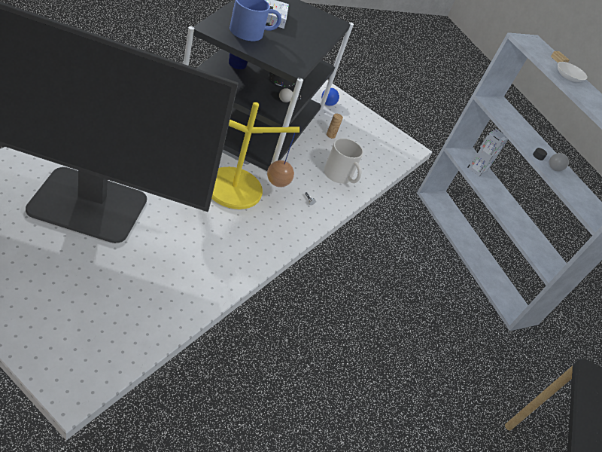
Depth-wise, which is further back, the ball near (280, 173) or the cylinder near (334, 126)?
the cylinder
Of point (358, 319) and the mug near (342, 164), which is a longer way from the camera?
point (358, 319)
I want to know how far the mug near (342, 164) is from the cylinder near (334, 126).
around 0.2 meters
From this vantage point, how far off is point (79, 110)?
around 1.1 meters
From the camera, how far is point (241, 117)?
around 1.6 meters
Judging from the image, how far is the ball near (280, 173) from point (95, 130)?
around 0.4 meters
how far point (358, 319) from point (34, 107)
around 1.5 meters
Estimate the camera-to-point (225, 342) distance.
around 2.1 meters
